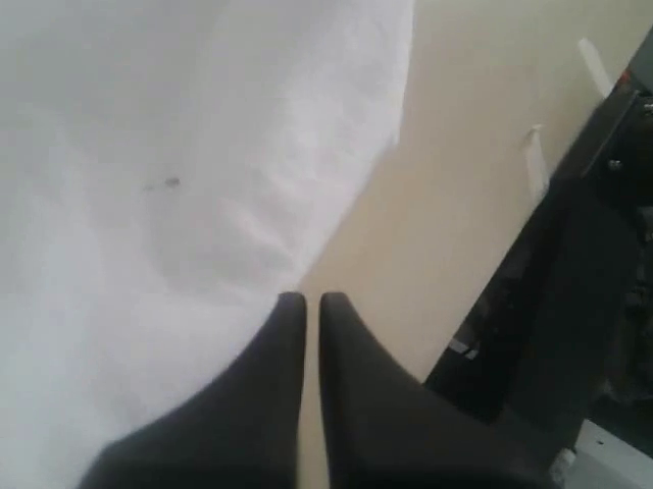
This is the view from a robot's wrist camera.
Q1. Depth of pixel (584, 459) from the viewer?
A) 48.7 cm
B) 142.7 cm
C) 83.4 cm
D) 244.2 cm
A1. A

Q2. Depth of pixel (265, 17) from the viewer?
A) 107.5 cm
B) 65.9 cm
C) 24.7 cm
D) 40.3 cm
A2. C

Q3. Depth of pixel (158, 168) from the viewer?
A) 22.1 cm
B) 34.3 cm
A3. A

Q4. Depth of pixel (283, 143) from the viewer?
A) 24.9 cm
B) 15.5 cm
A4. A

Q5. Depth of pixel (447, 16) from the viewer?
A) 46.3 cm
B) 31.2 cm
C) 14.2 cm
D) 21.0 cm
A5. B

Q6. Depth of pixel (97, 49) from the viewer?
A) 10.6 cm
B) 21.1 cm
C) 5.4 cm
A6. B

